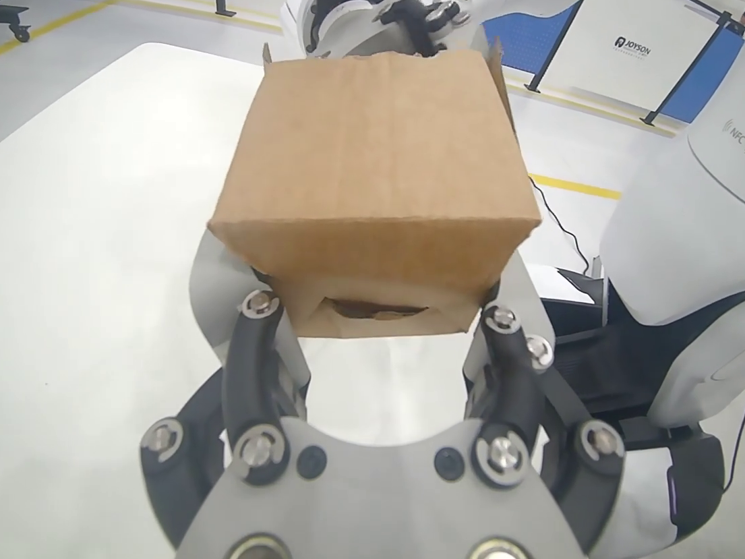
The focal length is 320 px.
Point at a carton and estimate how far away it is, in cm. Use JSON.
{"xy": [375, 156], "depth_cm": 8.4}
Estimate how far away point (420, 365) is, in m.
0.294
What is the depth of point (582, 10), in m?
2.681
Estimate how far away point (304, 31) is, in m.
0.229
